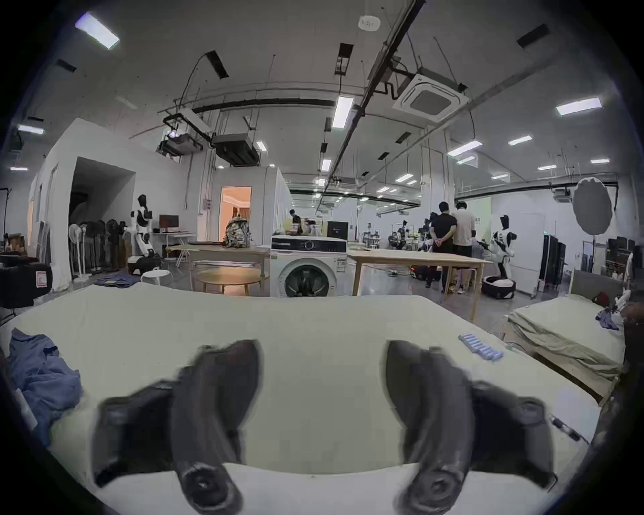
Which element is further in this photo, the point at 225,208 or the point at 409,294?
the point at 225,208

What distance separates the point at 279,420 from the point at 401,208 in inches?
361.76

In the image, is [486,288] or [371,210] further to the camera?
[371,210]

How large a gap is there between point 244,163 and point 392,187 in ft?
22.072

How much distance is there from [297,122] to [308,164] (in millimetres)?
2674

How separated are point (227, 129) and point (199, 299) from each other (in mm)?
7496

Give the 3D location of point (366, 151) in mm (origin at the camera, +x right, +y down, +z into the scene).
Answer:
(2266, -5346, 8531)

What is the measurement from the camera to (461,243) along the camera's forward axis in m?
2.802

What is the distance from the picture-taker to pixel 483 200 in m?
3.464

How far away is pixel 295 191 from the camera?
8699 mm

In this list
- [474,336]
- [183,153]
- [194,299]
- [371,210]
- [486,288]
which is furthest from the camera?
[371,210]

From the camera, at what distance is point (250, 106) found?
486.0cm

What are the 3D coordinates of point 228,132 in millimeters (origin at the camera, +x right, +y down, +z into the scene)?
(-3545, -4749, 5681)

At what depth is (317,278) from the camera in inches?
59.33

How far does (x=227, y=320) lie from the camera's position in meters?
0.640

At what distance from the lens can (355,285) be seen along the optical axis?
1576mm

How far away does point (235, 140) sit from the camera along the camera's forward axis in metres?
4.304

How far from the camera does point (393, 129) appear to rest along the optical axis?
6039mm

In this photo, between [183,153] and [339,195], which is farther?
[339,195]

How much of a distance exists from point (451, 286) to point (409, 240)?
3.555 metres

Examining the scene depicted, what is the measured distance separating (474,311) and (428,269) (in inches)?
72.16

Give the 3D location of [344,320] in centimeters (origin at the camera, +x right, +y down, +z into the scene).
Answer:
(9.1, 24.9, 72.3)

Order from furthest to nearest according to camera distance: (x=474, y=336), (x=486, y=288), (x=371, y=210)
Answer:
(x=371, y=210) → (x=486, y=288) → (x=474, y=336)
